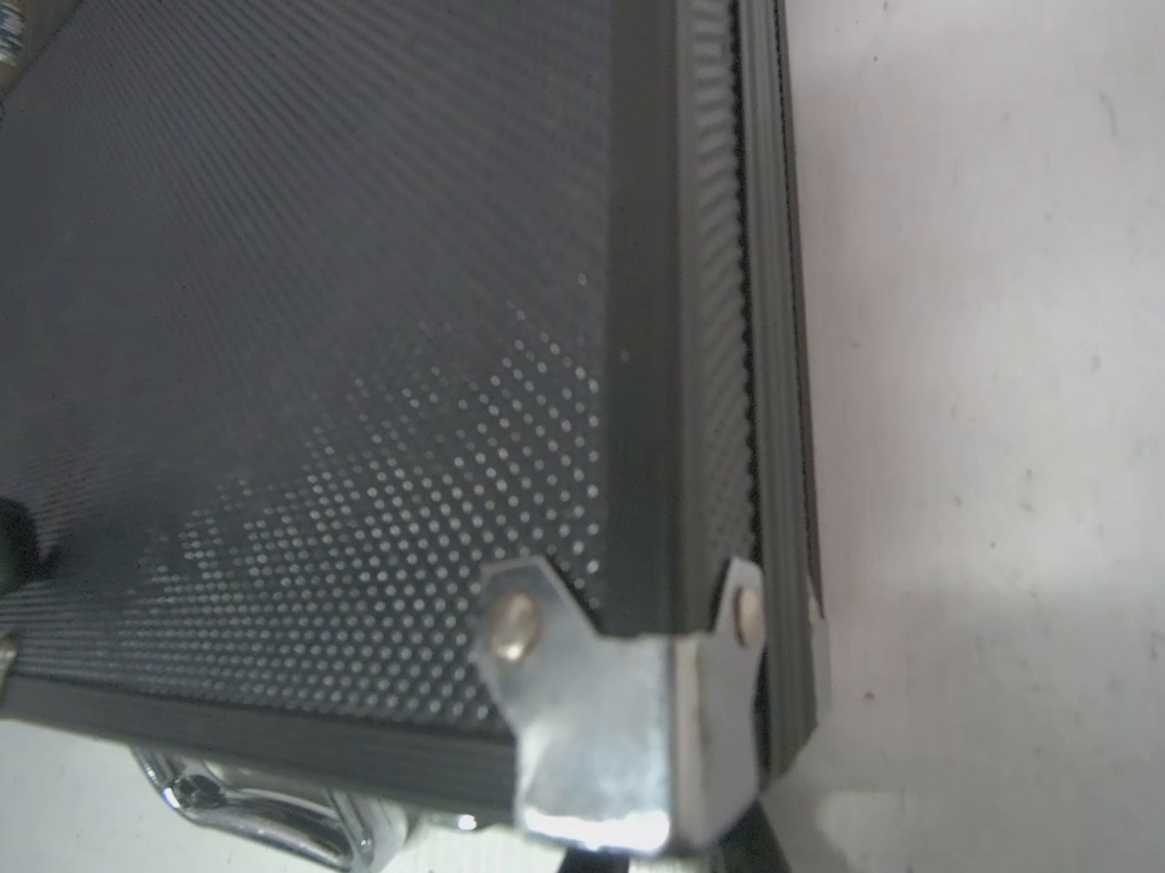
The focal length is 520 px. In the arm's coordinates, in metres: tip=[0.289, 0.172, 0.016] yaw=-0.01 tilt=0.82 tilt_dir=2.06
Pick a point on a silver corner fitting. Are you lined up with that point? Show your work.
Silver corner fitting: pixel (626, 712)
Spot straight below the gripper: (654, 772)
Offset right in the image ≈ 0.024 m (as if seen from straight overhead; perspective puts the point's pixel left of the landing spot)
Offset up in the image ≈ 0.019 m
Image right, in the arm's axes = (cos(yaw), sin(yaw)) = (cos(-0.01), sin(-0.01)) = (1.000, -0.010)
Image up, in the arm's axes = (-sin(yaw), cos(yaw)) = (0.010, 1.000)
Move = offset right × image right + offset up × image up = 0.024 × (1.000, -0.010) + 0.019 × (0.010, 1.000) = (0.024, 0.019) m
New position = tip + move = (0.289, 0.172) + (0.024, 0.019) = (0.313, 0.191) m
Distance to move = √(0.024² + 0.019²) = 0.031 m
Lined up (within 0.02 m)? 0.031 ≥ 0.02, so no
